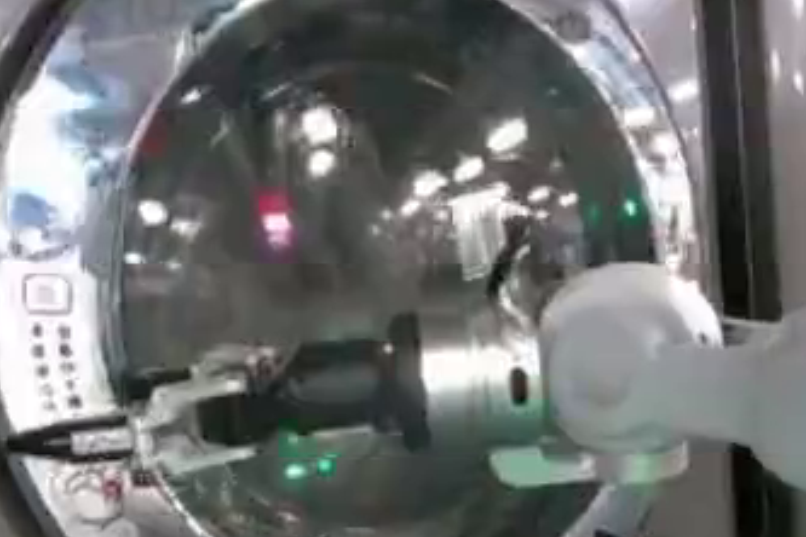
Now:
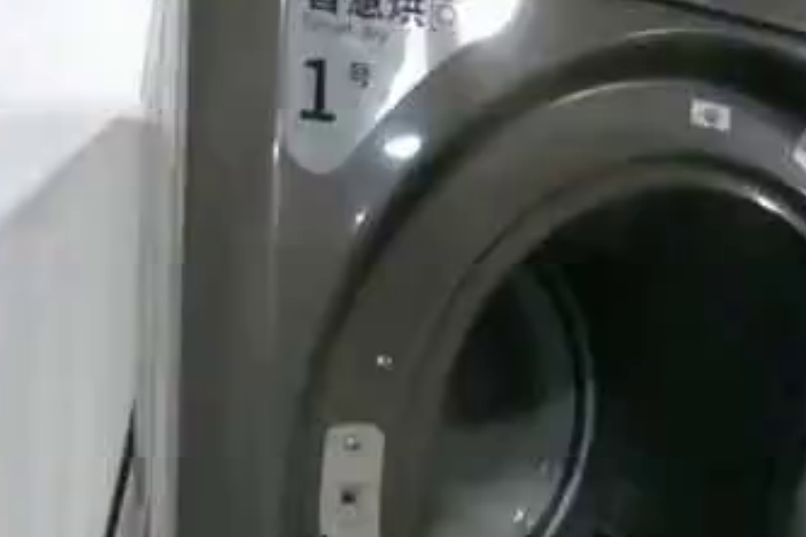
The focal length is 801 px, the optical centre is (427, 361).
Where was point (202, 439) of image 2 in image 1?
out of view
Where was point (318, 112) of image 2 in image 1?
out of view
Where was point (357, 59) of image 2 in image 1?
out of view
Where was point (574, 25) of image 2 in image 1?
out of view
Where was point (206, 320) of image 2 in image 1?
out of view
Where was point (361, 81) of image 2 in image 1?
out of view
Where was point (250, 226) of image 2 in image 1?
out of view
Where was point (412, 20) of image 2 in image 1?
out of view
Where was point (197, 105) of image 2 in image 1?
out of view
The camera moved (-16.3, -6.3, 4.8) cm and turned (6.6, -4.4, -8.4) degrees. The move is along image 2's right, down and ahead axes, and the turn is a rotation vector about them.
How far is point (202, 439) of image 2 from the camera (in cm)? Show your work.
Same point in image 1: out of view, so can't triangulate
Estimated depth ≈ 42.6 cm
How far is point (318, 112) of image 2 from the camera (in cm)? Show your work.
Same point in image 1: out of view, so can't triangulate
Estimated depth ≈ 41.8 cm
